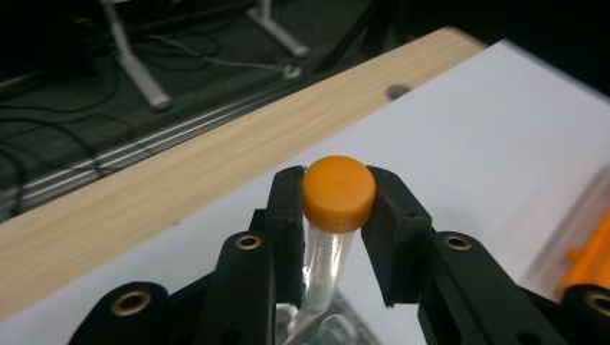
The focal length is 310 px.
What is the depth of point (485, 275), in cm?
5.8
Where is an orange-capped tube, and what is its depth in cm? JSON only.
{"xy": [590, 272], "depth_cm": 25.3}
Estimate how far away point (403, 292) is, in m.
0.08
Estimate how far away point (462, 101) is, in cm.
42.5
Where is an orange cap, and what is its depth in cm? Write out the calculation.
Position in the image: (337, 178)
Edges: (338, 155), (338, 232)
Size in pixels = 232 − 155 = 77 px
Actual size ≈ 2.3 cm
Distance = focal length × actual size ÷ size in pixels = 310 × 2.3 ÷ 77 = 9.3 cm
